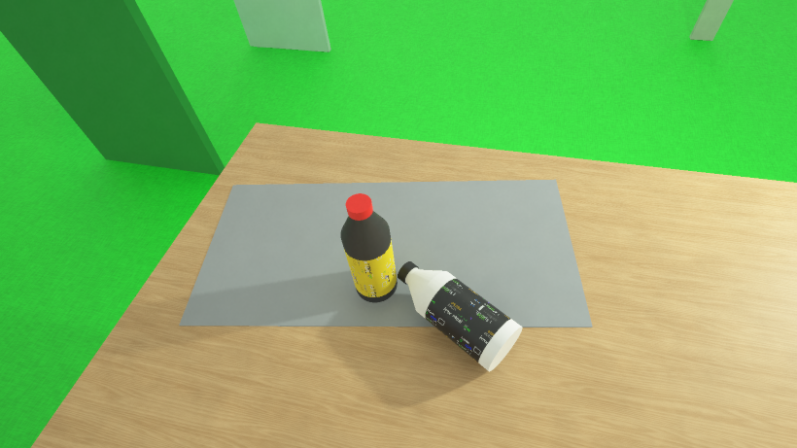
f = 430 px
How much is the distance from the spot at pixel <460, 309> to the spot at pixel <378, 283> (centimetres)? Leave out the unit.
11.8
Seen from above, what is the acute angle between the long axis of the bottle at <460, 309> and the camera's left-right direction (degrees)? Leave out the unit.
45
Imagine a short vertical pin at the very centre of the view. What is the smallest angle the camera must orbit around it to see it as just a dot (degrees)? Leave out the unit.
39
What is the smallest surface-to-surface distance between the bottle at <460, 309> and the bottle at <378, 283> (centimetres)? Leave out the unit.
0.4
